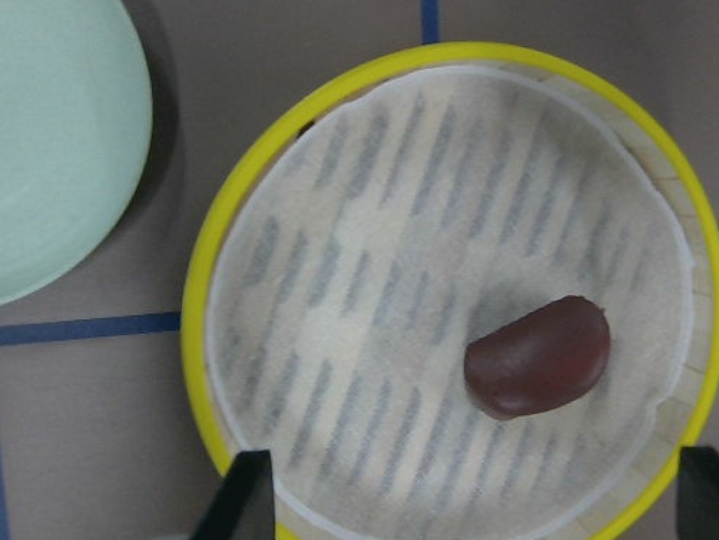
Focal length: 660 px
Fingertips to the pale green plate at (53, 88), what's the distance? Reply in plain English.

Straight-line range from the fingertips to the pale green plate: 28.3 cm.

